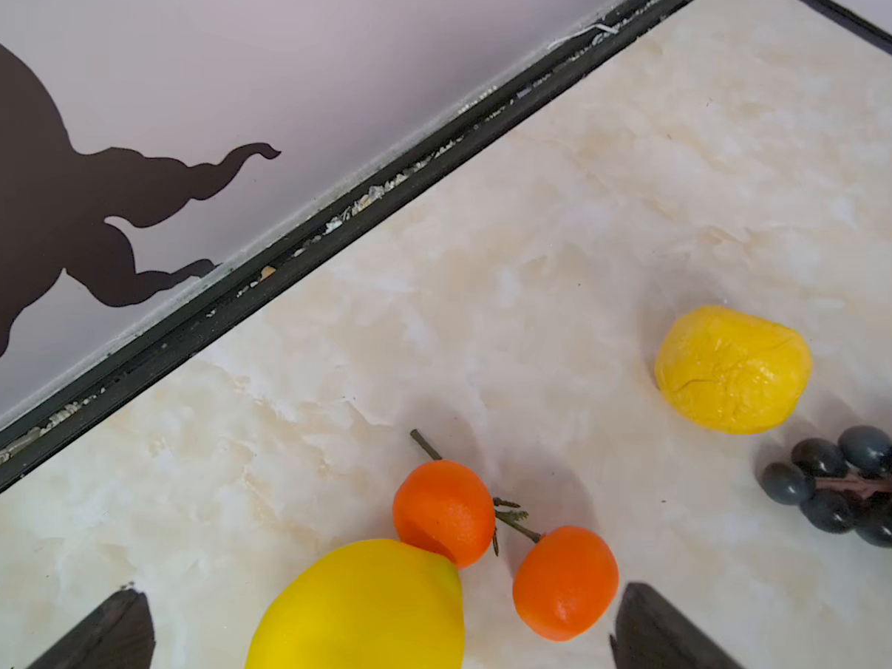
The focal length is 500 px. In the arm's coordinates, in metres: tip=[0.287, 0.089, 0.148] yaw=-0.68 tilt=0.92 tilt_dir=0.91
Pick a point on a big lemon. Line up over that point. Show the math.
Big lemon: at (350, 660)
Where the gripper would land: (382, 607)
Error right in the image ≈ -0.011 m
Error up in the image ≈ -0.015 m
Image right, in the arm's axes = (cos(yaw), sin(yaw)) = (cos(-0.68), sin(-0.68)) = (0.778, -0.629)
Image up, in the arm's axes = (-sin(yaw), cos(yaw)) = (0.629, 0.778)
Move = error right × image right + error up × image up = -0.011 × (0.778, -0.629) + (-0.015) × (0.629, 0.778) = (-0.018, -0.005) m
New position = tip + move = (0.287, 0.089) + (-0.018, -0.005) = (0.269, 0.084) m
Length of the move = √((-0.018)² + (-0.005)²) = 0.019 m
Lined up before moving (within 0.02 m)? 0.019 < 0.02, so yes
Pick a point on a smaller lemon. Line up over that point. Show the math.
Smaller lemon: at (732, 370)
Where the gripper would land: (382, 607)
Error right in the image ≈ 0.147 m
Error up in the image ≈ 0.083 m
Image right, in the arm's axes = (cos(yaw), sin(yaw)) = (cos(-0.68), sin(-0.68)) = (0.778, -0.629)
Image up, in the arm's axes = (-sin(yaw), cos(yaw)) = (0.629, 0.778)
Move = error right × image right + error up × image up = 0.147 × (0.778, -0.629) + 0.083 × (0.629, 0.778) = (0.167, -0.028) m
New position = tip + move = (0.287, 0.089) + (0.167, -0.028) = (0.454, 0.061) m
Length of the move = √(0.167² + (-0.028)²) = 0.169 m
Lined up before moving (within 0.02 m)? 0.169 ≥ 0.02, so no
